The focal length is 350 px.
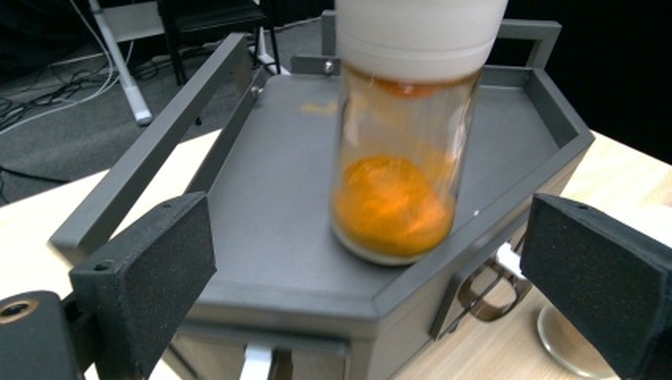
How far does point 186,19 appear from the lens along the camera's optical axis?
1.950 meters

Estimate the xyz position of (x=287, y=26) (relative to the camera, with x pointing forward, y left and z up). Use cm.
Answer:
(334.8, 47.5, 160.6)

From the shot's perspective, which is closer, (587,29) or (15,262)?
(15,262)

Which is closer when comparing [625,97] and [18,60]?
[625,97]

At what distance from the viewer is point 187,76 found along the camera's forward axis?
8.508ft

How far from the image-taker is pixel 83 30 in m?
2.524

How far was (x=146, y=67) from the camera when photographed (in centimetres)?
270.2

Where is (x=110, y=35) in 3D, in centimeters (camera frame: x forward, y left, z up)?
(223.8, 148.3, 101.7)

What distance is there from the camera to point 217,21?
193.8 cm

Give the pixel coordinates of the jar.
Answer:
(404, 159)

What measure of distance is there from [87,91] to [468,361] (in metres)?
3.001

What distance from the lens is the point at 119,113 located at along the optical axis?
88.46 inches

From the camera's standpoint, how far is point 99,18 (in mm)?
2172

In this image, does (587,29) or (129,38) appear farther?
(129,38)

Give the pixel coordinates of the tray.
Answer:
[270,197]

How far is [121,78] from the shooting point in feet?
7.882

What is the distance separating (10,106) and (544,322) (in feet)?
10.225

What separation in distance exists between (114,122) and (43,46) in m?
0.897

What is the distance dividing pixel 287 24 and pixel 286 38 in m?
0.216
